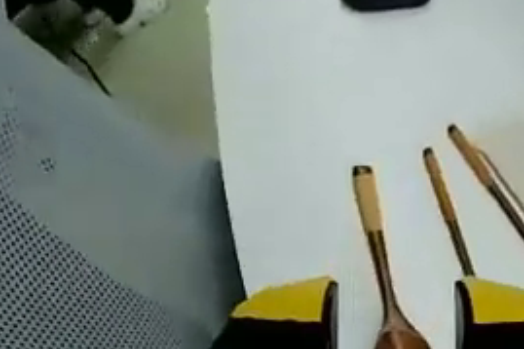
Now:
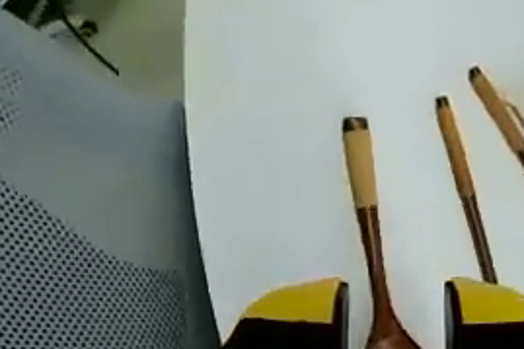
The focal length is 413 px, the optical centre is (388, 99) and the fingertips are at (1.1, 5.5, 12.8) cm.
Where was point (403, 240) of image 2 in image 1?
[404, 256]
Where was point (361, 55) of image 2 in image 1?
[362, 118]
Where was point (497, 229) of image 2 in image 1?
[475, 246]
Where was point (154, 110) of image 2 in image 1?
[190, 164]
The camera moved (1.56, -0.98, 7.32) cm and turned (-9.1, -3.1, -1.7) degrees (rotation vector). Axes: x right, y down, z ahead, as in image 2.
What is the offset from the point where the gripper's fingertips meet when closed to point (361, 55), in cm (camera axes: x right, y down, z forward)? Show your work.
Same point in image 1: (362, 118)
Lens distortion: small
With the camera's turn undone = (362, 118) rotated by (9.1, 3.1, 1.7) degrees = (385, 52)
Shift in x = 385 − 361 = 24 px
Pixels from centre = 385 − 388 = -3 px
Depth = (focal length × move right − pixels from centre × move ahead) ÷ shift = (413 × 1.56 − (-3) × 7.32) ÷ 24 = (644.28 − (-21.96)) ÷ 24 = 666.24 ÷ 24 = 27.8 cm
Right of the camera = (x − centre x) × depth ÷ focal length = (361 − 388) × 27.8 ÷ 413 = -1.8 cm
Down from the camera = (y − centre y) × depth ÷ focal length = (55 − 99) × 27.8 ÷ 413 = -3.0 cm
Offset = (right, down, depth) − fingertips = (-1.8, -3.0, 27.8) − (1.1, 5.5, 12.8) = (-2.9, -8.5, 15.0) cm
Between the fingers? no
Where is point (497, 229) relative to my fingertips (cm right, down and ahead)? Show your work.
Same point in image 1: (475, 246)
Lens distortion: too large to triangulate
Depth by eye ≈ 21.6 cm
Right of the camera ≈ 6.1 cm
Down from the camera ≈ 7.2 cm
Offset = (right, down, depth) − fingertips = (6.1, 7.2, 21.6) − (1.1, 5.5, 12.8) = (5.0, 1.7, 8.8) cm
Between the fingers? no
